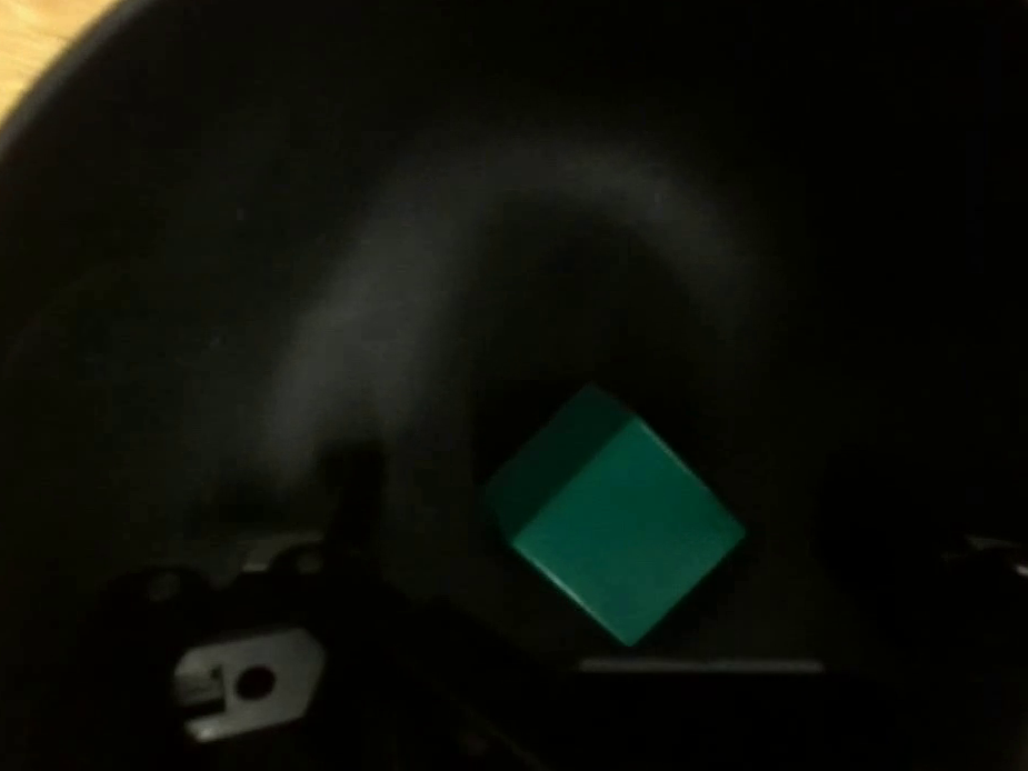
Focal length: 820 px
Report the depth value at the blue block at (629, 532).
14 centimeters
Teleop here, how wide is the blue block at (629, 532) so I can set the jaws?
4 centimeters
